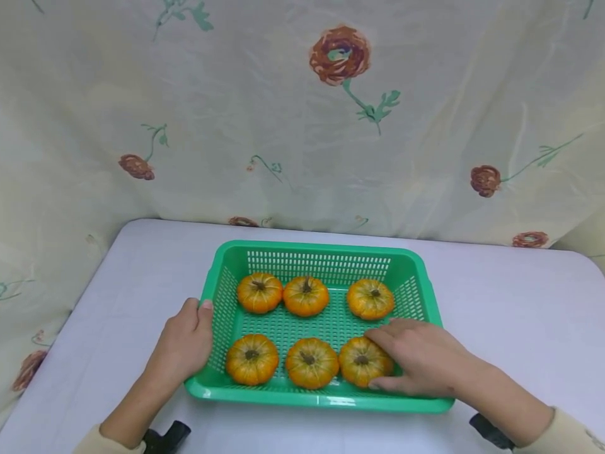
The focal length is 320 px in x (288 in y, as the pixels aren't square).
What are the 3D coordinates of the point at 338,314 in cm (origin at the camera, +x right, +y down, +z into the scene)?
(6.3, 17.1, 57.3)

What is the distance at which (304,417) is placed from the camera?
0.476 metres

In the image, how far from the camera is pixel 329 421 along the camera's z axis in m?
0.469

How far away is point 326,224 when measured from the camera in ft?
2.255

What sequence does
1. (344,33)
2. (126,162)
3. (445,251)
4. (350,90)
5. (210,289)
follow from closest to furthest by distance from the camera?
1. (344,33)
2. (350,90)
3. (210,289)
4. (126,162)
5. (445,251)

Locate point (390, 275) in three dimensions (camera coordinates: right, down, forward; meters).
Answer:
(0.155, 0.095, 0.571)

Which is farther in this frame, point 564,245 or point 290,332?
point 564,245

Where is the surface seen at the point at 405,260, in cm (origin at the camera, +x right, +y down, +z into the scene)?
(17.5, 6.4, 55.2)

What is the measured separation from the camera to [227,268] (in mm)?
541

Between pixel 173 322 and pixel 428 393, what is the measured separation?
1.106 ft

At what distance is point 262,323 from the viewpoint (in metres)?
0.555

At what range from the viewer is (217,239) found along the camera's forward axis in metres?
0.707

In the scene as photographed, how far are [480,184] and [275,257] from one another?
0.389m

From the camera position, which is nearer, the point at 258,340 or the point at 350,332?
the point at 258,340

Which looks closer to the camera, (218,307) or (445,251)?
(218,307)

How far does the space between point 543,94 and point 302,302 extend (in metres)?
0.460

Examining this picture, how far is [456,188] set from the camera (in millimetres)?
589

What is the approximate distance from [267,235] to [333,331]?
267 millimetres

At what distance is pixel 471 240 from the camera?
694 millimetres

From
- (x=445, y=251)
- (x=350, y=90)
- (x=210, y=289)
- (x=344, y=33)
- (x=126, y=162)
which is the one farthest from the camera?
(x=445, y=251)

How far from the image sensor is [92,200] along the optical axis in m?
0.574

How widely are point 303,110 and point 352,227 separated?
320 millimetres

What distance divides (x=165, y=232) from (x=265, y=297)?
30.2 centimetres
